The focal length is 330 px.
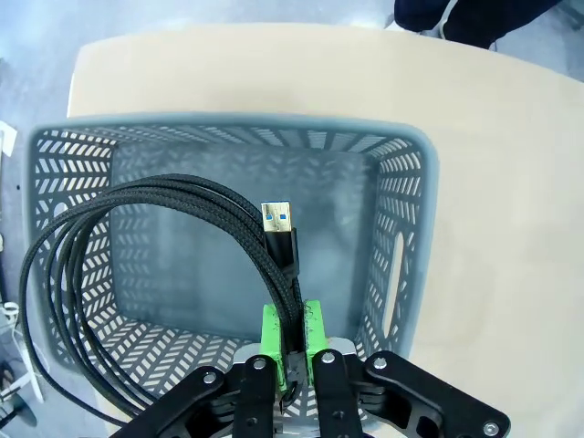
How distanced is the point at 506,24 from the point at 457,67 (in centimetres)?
53.1

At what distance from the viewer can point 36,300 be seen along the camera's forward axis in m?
0.23

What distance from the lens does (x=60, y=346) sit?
24.8cm

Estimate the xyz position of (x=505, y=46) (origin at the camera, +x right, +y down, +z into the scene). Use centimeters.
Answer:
(90.9, -74.5, 100.9)

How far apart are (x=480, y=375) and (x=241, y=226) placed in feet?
1.29

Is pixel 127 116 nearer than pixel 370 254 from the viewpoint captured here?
Yes

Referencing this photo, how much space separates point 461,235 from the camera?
326 millimetres

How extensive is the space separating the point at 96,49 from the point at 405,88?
0.36 metres

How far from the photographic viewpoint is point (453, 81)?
0.30 m

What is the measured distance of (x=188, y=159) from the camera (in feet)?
1.12

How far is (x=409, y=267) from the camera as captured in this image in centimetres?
21.5

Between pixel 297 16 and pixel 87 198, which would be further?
pixel 297 16

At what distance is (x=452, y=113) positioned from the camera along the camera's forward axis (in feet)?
1.00

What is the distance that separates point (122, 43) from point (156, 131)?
158 mm

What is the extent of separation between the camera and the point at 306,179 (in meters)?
0.34

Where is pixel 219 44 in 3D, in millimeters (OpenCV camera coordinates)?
(-70, -191, 307)

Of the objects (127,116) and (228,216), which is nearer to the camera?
(228,216)

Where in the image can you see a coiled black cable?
(138,237)
